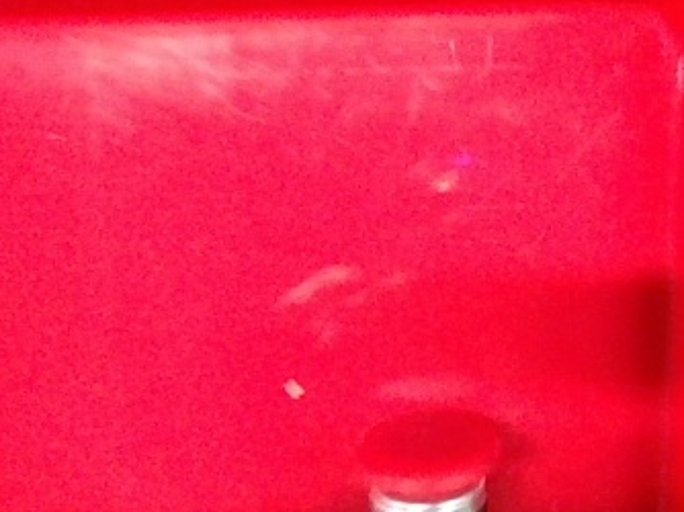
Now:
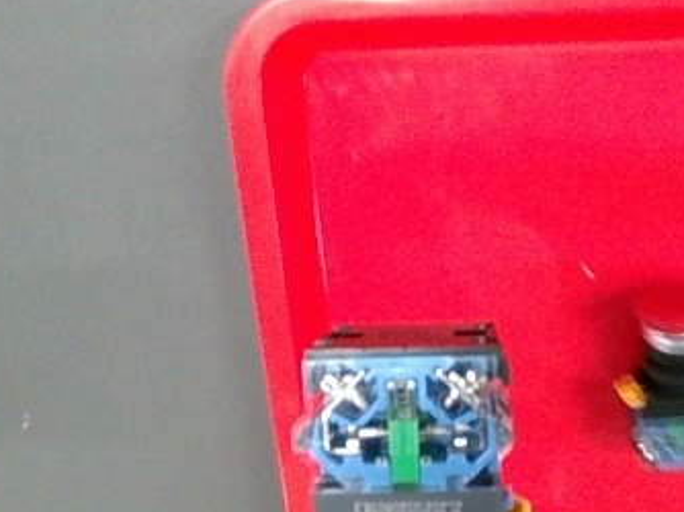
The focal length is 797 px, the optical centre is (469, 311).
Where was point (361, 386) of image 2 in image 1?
out of view
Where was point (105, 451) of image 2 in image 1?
out of view
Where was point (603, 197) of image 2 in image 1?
[308, 271]
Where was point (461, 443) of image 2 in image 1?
moved
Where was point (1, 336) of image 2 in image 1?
out of view
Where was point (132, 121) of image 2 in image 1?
out of view
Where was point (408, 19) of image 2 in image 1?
out of view
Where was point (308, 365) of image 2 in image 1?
moved
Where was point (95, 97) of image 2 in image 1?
out of view
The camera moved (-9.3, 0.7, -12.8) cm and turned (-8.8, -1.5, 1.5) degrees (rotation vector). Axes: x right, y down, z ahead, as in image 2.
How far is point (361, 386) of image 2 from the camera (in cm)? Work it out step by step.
Match in image 1: out of view, so can't triangulate
Estimated depth ≈ 13.8 cm
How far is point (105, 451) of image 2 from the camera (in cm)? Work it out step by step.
Match in image 1: out of view, so can't triangulate
Estimated depth ≈ 38.7 cm
